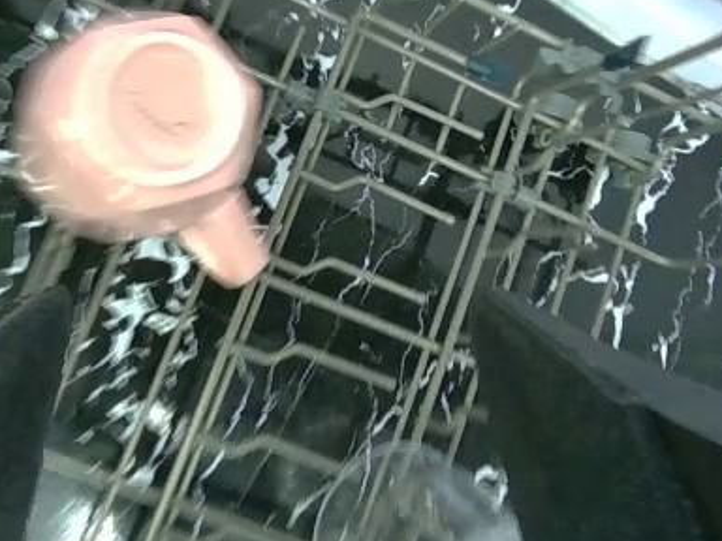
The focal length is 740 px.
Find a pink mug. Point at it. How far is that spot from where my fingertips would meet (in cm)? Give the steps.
Where the fingertips would meet: at (267, 305), depth ≈ 14.9 cm
Pink mug: at (138, 115), depth ≈ 22.2 cm
Forward = object depth - fingertip depth = 22.2 - 14.9 = 7.3 cm
Right of the fingertips ≈ -4.0 cm
Down from the fingertips ≈ -4.8 cm
Straight-line distance = sqrt(forward^2 + right^2 + down^2) = sqrt(7.3^2 + (-4.0)^2 + (-4.8)^2) = 9.6 cm
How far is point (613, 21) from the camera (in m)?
0.44
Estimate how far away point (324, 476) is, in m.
0.38
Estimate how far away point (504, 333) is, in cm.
13.0
